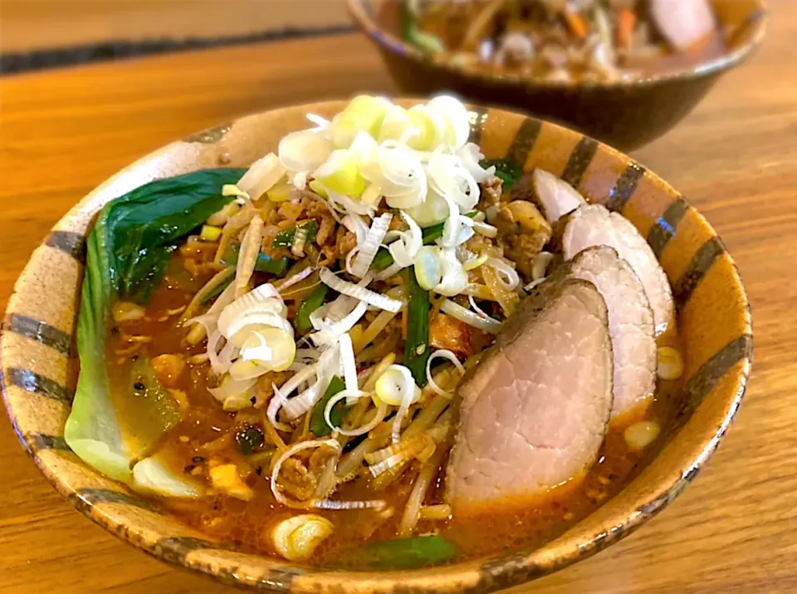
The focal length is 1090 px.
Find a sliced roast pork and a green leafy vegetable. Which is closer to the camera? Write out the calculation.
Sliced roast pork: at (534, 400), depth ≈ 28.0 cm
Green leafy vegetable: at (129, 276), depth ≈ 33.5 cm
Depths: 28.0 < 33.5
Closer: sliced roast pork
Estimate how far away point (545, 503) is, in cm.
27.9
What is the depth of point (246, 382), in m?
0.30
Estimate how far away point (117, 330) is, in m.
0.33
